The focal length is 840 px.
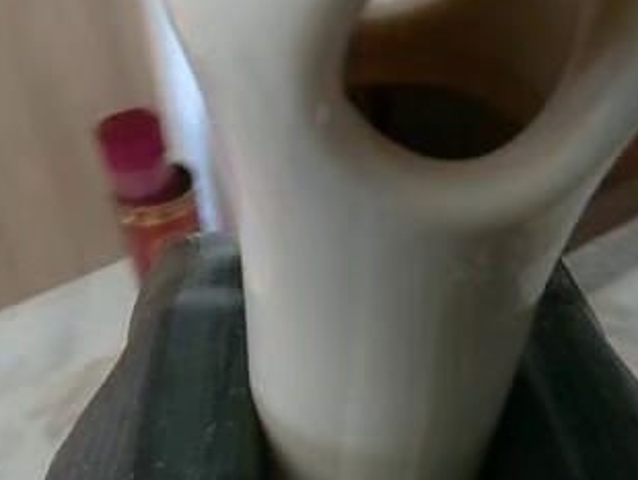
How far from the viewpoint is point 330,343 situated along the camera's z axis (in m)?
0.058

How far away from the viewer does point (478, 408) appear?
64 mm

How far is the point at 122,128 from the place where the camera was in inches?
36.40

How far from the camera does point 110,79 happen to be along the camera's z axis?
106.4 cm

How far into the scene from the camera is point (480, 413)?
65 millimetres

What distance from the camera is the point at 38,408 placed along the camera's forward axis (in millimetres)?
1023

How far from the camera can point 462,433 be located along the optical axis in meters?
0.065

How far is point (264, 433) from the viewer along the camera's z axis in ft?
0.218
